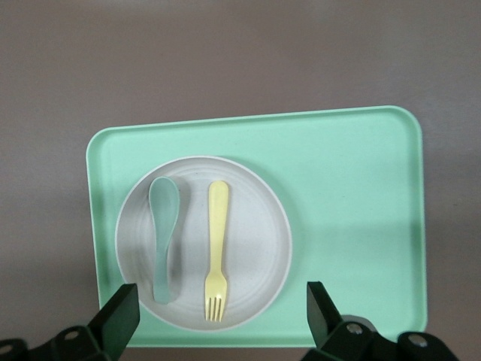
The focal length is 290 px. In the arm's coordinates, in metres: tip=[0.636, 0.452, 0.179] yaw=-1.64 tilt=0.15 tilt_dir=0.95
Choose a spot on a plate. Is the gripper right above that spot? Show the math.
Plate: at (248, 226)
Where the gripper would land: (250, 227)
Gap right in the picture ≈ -0.003 m
Gap up in the picture ≈ 0.001 m
Picture right, in the arm's axes = (cos(yaw), sin(yaw)) = (cos(-1.64), sin(-1.64)) = (-0.069, -0.998)
Picture up, in the arm's axes = (-sin(yaw), cos(yaw)) = (0.998, -0.069)
Move = gap right × picture right + gap up × picture up = -0.003 × (-0.069, -0.998) + 0.001 × (0.998, -0.069) = (0.001, 0.003) m
New position = tip + move = (0.636, 0.452) + (0.001, 0.003) = (0.637, 0.455) m
Length of the move = √(0.001² + 0.003²) = 0.003 m
Lined up (within 0.02 m)? 0.003 < 0.02, so yes
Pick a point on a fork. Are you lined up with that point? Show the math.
Fork: at (216, 249)
Where the gripper would land: (250, 227)
Gap right in the picture ≈ -0.038 m
Gap up in the picture ≈ -0.025 m
Picture right, in the arm's axes = (cos(yaw), sin(yaw)) = (cos(-1.64), sin(-1.64)) = (-0.069, -0.998)
Picture up, in the arm's axes = (-sin(yaw), cos(yaw)) = (0.998, -0.069)
Move = gap right × picture right + gap up × picture up = -0.038 × (-0.069, -0.998) + (-0.025) × (0.998, -0.069) = (-0.022, 0.040) m
New position = tip + move = (0.636, 0.452) + (-0.022, 0.040) = (0.614, 0.492) m
Length of the move = √((-0.022)² + 0.040²) = 0.046 m
Lined up (within 0.02 m)? 0.046 ≥ 0.02, so no
